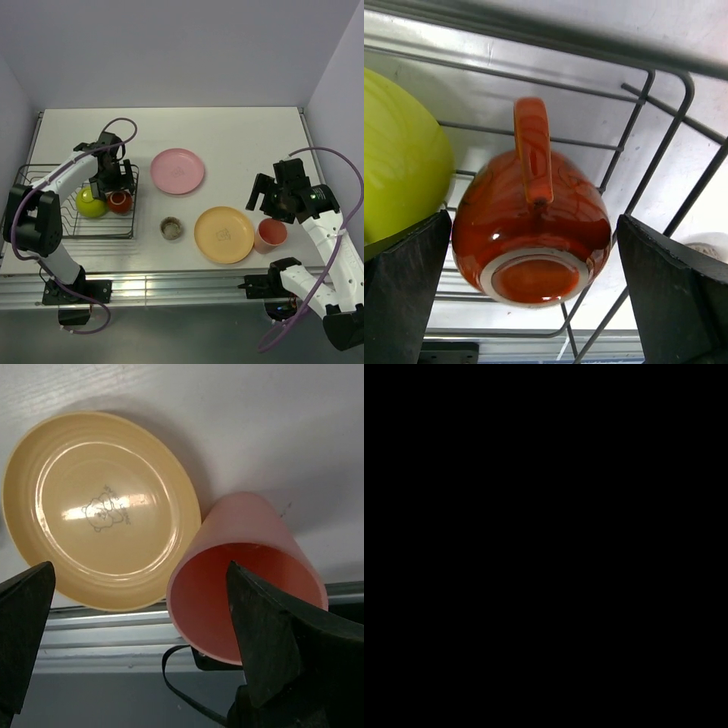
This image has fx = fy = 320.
1. How far are the tips of the gripper jaws from the yellow plate @ x=100, y=509?
(A) 18.3 centimeters (B) 27.9 centimeters (C) 12.0 centimeters (D) 42.5 centimeters
A
2. How far to the left or right of where the gripper is pointing is the cup @ x=205, y=602?
(A) 4.3 centimeters left (B) 4.3 centimeters right
B
3. How far forward must the end effector still travel before its fingertips come level with the cup @ x=205, y=602?
(A) 5.0 centimeters (B) 3.4 centimeters (C) 2.4 centimeters
C
